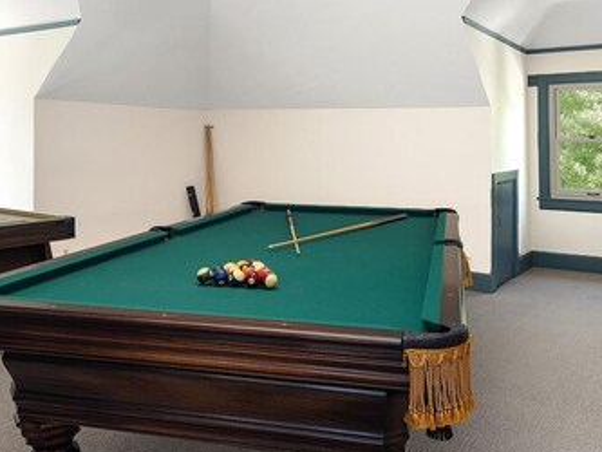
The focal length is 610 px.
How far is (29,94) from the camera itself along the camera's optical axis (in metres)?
5.23

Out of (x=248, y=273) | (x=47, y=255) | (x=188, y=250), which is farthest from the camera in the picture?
(x=47, y=255)

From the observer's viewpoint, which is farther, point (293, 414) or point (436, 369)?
point (293, 414)

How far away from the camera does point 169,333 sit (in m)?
1.57

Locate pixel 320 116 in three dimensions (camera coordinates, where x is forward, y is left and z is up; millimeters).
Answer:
(6056, -200, 1085)

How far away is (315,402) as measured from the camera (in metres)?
1.56

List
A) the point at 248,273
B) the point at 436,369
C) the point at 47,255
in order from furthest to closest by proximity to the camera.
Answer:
the point at 47,255 → the point at 248,273 → the point at 436,369

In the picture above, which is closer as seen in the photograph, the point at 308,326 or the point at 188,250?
the point at 308,326

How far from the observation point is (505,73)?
5656 mm

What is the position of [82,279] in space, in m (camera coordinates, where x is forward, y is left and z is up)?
(2.14, 0.75, -0.18)

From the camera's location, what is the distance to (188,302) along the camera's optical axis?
181 centimetres

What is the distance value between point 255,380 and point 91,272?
3.13ft

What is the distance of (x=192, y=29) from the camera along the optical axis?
5.72 metres

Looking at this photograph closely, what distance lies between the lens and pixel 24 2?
504cm

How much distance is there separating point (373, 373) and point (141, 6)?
4.56m

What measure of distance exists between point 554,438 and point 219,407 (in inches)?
67.3

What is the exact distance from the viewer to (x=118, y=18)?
199 inches

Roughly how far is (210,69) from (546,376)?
4.40 meters

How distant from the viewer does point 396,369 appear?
1399mm

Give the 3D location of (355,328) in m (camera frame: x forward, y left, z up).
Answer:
(1.44, -0.13, -0.24)

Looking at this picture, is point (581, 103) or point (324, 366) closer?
point (324, 366)

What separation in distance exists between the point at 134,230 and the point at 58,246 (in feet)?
2.40

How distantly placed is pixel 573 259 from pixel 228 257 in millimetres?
4827
